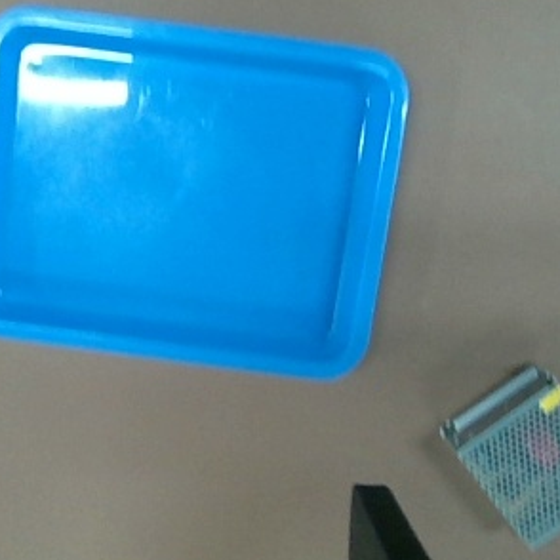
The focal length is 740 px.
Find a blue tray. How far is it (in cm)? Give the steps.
Pixel: (183, 185)
Edges: (159, 354), (201, 29)
Apparent size = √((201 - 159)² + (354 - 29)²) = 328 px
Actual size ≈ 25.8 cm
Depth = focal length × actual size / apparent size = 740 × 25.8 / 328 = 58.2 cm
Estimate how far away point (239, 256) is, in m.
0.62
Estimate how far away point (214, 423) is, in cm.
64.0
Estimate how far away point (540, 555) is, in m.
0.65
